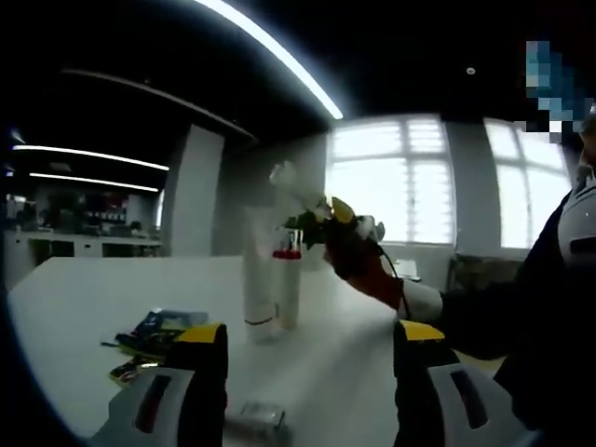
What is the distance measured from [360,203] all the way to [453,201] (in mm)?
1247

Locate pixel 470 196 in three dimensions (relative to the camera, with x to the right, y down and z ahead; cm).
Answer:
(196.4, -46.1, 174.1)

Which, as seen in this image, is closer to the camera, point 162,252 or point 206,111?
point 206,111

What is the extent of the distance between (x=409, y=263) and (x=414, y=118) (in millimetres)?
2125

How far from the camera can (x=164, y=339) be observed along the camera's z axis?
192 mm

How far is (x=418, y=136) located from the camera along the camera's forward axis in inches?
83.63

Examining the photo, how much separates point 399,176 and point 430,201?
0.515 meters

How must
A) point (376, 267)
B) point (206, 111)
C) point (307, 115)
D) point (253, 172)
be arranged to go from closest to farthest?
1. point (376, 267)
2. point (206, 111)
3. point (307, 115)
4. point (253, 172)

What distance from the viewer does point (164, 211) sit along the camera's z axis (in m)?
2.498

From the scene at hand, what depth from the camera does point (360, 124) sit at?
100.63 inches

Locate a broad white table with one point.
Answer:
(102, 298)

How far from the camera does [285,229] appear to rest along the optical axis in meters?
0.322

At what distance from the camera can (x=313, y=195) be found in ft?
0.913

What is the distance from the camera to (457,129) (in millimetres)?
1779

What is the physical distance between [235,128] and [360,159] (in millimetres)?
2049

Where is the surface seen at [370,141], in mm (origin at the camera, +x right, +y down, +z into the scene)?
(891, -1339, 2484)

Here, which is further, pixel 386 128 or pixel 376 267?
pixel 386 128

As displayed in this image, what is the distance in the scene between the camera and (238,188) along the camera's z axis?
11.913 feet
